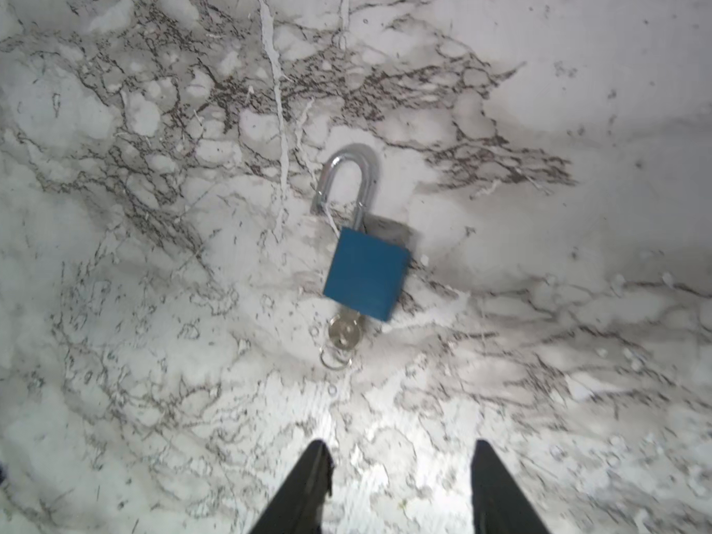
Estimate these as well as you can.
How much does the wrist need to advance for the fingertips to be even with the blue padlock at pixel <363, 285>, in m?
Roughly 0.085 metres

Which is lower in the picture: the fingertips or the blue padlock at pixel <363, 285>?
The fingertips

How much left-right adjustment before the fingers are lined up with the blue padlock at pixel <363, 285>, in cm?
Left 1.7 centimetres

